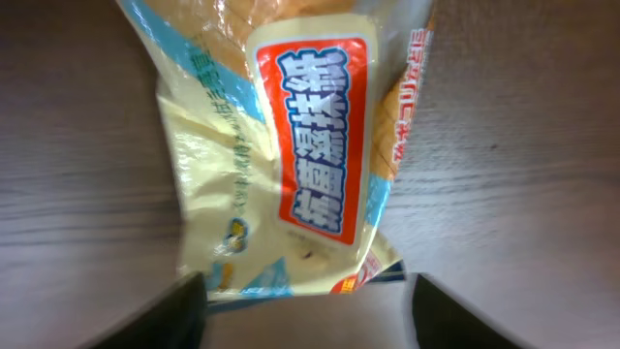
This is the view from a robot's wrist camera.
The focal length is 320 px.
Camera-wise, point (158, 78) or point (161, 231), which is closer? In the depth comparison of point (158, 78) and point (161, 231), the closer one is point (158, 78).
Camera-wise, point (497, 157) or point (467, 74), which is closer? In the depth comparison of point (497, 157) and point (467, 74), the closer one is point (467, 74).
Depth reading at point (493, 96)? Roughly is fine. The camera is separated from point (493, 96) by 181 mm.
